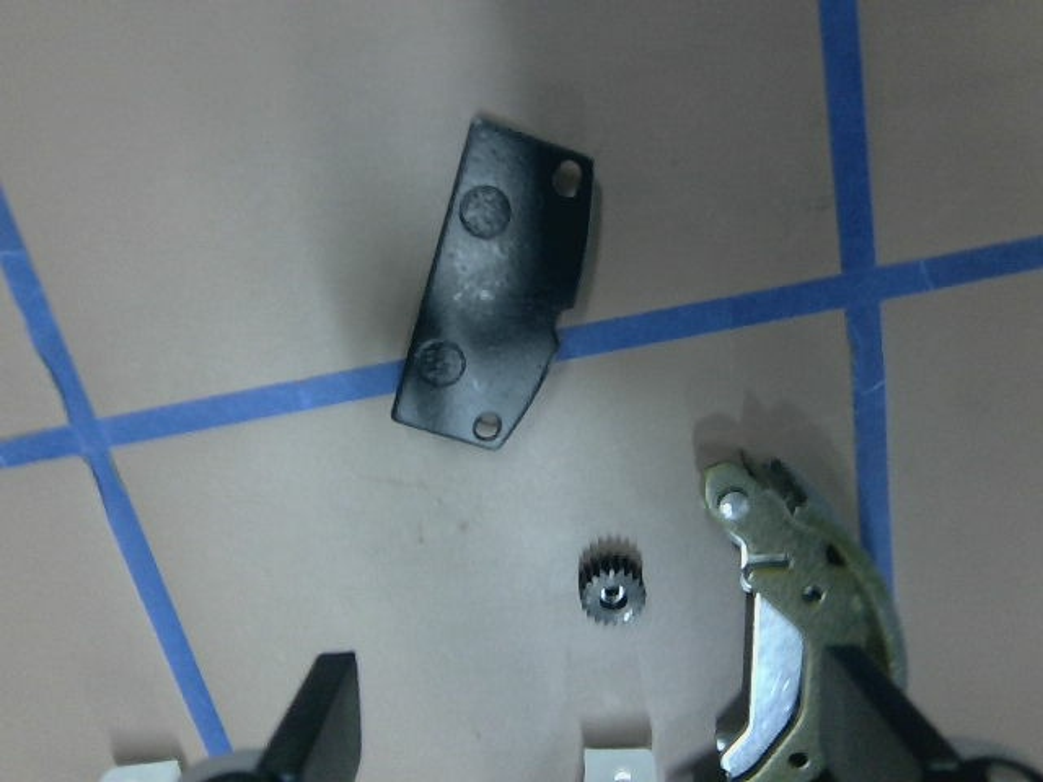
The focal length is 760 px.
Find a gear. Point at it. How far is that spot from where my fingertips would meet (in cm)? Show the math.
Where the fingertips would meet: at (584, 664), depth ≈ 16.0 cm
Gear: at (613, 595), depth ≈ 24.8 cm
Ahead = object depth - fingertip depth = 24.8 - 16.0 = 8.8 cm
Right of the fingertips ≈ 1.6 cm
Down from the fingertips ≈ 0.9 cm
Straight-line distance = √(ahead² + right² + down²) = √(8.8² + 1.6² + 0.9²) = 9.0 cm
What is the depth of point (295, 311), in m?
0.23
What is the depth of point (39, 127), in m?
0.21
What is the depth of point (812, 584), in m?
0.23
